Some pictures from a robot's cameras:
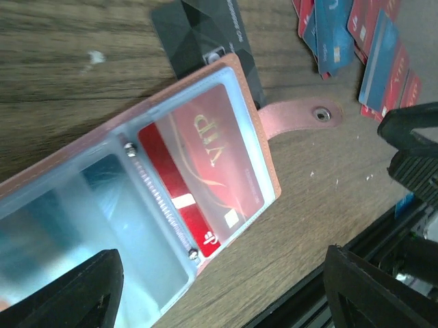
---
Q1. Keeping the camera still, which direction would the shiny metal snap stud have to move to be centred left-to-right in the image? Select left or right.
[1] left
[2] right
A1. [1]

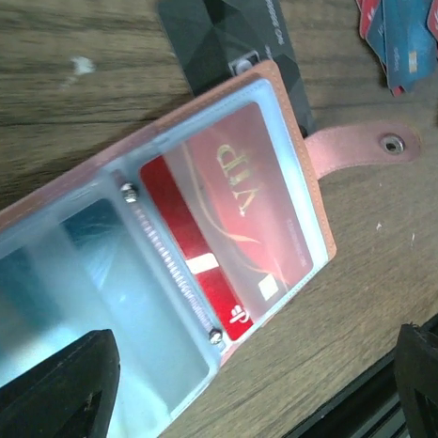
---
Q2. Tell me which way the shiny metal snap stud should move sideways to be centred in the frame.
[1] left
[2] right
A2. [1]

